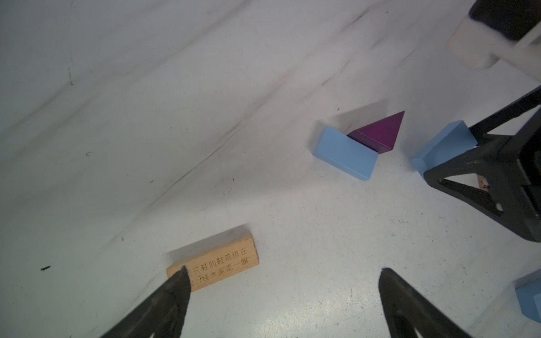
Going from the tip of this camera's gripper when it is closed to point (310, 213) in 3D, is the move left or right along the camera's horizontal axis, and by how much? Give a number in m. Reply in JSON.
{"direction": "right", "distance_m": 0.035}

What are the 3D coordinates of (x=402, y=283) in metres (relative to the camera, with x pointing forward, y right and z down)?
(0.078, 0.052, 0.044)

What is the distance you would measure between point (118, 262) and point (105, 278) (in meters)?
0.01

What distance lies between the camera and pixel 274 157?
0.624ft

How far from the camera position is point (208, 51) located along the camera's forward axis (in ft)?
0.63

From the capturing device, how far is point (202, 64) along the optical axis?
0.19 meters

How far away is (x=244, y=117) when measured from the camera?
0.623ft

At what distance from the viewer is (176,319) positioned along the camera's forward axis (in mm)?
84

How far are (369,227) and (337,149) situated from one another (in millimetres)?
84

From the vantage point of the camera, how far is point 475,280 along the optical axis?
0.21 meters

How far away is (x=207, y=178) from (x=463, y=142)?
25.2 centimetres

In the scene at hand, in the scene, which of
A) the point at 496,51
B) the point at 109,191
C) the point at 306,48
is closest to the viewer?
the point at 496,51

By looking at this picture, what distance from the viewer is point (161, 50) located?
0.18 metres

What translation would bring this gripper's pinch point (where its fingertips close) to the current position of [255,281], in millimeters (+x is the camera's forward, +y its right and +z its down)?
(83, -20, 49)

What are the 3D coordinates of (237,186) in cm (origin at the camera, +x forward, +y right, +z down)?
(18.3, -3.8, 1.6)

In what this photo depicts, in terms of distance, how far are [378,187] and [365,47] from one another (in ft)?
0.48

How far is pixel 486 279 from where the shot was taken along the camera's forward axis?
21.0cm

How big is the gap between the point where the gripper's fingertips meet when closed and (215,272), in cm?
9.0

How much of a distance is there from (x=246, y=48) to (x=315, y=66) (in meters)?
0.07

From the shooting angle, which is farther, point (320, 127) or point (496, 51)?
point (320, 127)

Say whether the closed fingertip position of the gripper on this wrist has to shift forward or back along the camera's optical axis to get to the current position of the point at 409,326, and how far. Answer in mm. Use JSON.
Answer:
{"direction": "back", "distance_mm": 21}

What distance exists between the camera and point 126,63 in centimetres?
17.9

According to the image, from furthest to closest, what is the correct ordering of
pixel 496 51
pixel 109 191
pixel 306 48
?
1. pixel 306 48
2. pixel 109 191
3. pixel 496 51

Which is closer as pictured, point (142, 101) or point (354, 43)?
point (142, 101)

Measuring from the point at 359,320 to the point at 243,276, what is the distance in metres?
0.12

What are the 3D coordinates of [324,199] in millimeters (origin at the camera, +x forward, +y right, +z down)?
(193, 49, 29)
